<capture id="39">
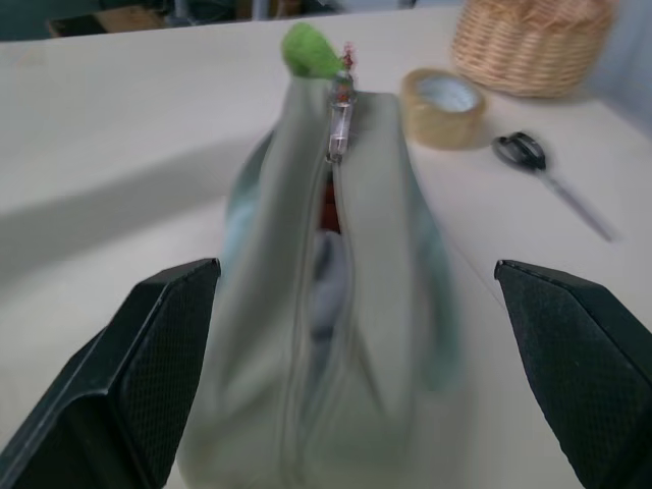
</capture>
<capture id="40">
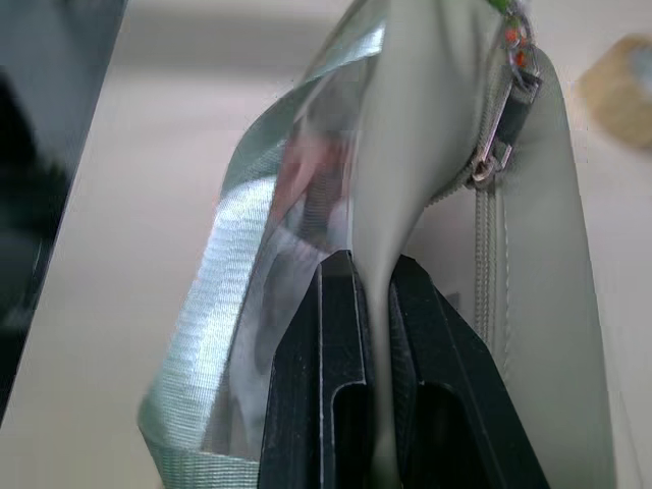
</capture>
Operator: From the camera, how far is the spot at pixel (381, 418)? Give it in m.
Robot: 0.065
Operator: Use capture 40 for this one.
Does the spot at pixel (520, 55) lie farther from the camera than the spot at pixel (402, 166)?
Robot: Yes
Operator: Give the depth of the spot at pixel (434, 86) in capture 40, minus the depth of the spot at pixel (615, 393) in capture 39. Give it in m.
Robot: 0.034
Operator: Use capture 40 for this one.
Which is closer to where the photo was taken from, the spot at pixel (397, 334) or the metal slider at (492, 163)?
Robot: spot at pixel (397, 334)
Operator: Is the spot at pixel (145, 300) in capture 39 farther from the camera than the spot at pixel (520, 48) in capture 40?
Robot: No
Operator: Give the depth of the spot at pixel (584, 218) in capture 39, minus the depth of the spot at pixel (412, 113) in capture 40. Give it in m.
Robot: 0.303
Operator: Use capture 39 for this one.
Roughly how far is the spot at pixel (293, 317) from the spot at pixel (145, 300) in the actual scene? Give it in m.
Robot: 0.088
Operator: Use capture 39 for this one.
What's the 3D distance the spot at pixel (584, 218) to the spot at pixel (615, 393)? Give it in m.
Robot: 0.401
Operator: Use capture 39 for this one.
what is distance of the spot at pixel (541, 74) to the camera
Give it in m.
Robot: 0.502
